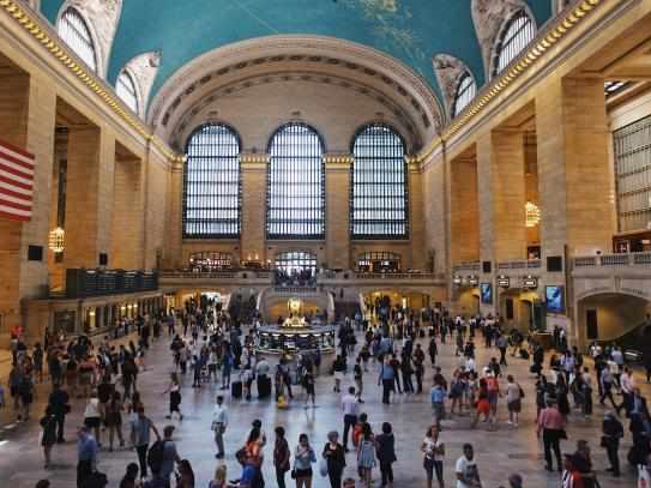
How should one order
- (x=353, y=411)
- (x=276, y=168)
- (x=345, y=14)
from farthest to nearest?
(x=276, y=168)
(x=345, y=14)
(x=353, y=411)

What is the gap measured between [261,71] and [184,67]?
7657mm

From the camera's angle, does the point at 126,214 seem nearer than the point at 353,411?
No

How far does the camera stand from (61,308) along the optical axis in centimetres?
1872

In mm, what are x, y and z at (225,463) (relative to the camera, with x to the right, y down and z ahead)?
(-1482, 3255, 7810)

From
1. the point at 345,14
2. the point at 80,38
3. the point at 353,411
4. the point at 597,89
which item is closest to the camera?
the point at 353,411

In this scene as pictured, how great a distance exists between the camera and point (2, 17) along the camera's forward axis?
16.9 m

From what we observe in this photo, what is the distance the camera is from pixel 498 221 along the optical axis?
2696 centimetres

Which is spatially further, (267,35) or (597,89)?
(267,35)

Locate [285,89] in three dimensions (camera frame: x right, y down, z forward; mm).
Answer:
(-3215, -12503, 42133)

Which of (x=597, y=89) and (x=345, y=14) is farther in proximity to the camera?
(x=345, y=14)

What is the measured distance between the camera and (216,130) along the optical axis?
140 feet

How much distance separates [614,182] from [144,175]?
91.3ft

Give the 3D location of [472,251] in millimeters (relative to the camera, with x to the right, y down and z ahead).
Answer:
(9597, 458, 34771)

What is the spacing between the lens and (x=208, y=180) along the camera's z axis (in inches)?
1689

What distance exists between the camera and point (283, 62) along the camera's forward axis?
39141mm

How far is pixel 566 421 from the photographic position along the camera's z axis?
10.3 m

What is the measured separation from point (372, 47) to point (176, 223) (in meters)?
20.3

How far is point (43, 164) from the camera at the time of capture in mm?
20129

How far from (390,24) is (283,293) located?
668 inches

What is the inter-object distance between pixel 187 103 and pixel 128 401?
32192 mm

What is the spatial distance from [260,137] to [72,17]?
2058 centimetres

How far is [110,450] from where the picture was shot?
8256 mm
